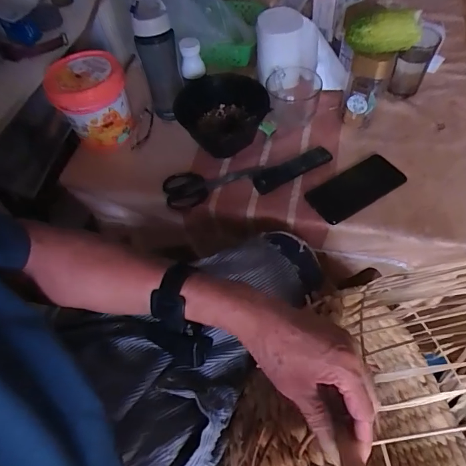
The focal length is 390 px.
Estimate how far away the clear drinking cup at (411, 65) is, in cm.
71.8
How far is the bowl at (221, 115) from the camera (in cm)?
71.8
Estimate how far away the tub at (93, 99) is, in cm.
70.7
